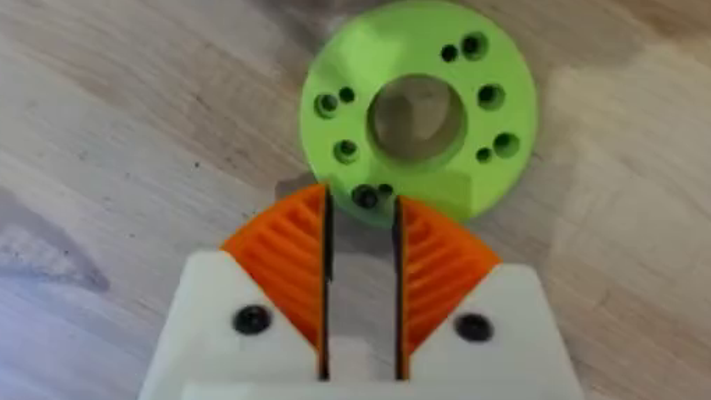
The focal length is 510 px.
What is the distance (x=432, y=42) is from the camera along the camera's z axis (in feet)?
0.609

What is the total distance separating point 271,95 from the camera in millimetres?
214

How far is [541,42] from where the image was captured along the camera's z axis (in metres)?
0.202

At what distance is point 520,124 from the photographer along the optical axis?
0.191 meters

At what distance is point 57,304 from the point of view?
0.249m

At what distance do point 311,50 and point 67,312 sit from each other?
0.175 metres

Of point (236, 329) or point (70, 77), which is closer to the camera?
point (236, 329)

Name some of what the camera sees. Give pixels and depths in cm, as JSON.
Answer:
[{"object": "lime-green disc", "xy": [417, 110], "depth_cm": 21.0}]

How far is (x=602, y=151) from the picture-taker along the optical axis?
21.2 cm

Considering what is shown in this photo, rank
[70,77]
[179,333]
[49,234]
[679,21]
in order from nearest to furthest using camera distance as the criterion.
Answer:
1. [179,333]
2. [679,21]
3. [70,77]
4. [49,234]

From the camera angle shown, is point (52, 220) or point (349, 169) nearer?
point (349, 169)

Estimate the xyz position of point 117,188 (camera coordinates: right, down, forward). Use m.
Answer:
(-0.108, -0.005, 0.230)

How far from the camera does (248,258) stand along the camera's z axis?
164 mm

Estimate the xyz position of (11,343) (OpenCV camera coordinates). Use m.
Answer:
(-0.174, 0.073, 0.257)

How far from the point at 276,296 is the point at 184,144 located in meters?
0.103

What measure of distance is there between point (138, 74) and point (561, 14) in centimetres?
17.4

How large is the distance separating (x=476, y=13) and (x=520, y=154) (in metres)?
0.055

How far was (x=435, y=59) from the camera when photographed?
18.7 cm
